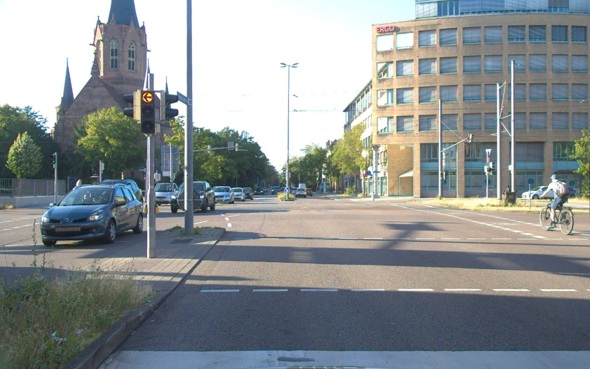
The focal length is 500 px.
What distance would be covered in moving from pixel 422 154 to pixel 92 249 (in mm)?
59572

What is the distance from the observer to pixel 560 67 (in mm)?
63389

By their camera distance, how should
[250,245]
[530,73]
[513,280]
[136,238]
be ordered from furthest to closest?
[530,73] → [136,238] → [250,245] → [513,280]

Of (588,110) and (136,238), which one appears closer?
(136,238)

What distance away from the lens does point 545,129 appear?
62923mm

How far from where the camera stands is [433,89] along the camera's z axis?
64.7 m

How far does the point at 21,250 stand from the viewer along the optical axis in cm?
1207

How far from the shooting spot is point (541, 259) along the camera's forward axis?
991 centimetres

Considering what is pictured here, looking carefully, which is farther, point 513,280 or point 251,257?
point 251,257

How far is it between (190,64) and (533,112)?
195 feet

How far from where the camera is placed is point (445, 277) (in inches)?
313

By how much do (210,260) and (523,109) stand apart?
62.0 metres

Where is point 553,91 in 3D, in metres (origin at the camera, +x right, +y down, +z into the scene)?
(32.32, -10.97, 63.28)

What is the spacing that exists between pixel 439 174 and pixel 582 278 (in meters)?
53.5

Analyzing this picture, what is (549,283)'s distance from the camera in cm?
763

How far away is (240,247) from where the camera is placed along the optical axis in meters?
11.5

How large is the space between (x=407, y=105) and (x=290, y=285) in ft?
199

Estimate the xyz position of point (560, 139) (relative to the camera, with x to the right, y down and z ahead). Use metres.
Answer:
(33.15, -5.05, 63.05)

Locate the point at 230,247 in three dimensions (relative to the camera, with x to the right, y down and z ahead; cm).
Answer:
(-163, 147, 1161)

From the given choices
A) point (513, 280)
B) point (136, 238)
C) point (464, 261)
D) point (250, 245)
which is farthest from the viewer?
point (136, 238)

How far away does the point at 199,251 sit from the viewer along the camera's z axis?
10.8 m

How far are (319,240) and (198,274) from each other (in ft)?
16.7

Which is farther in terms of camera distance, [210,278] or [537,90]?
[537,90]
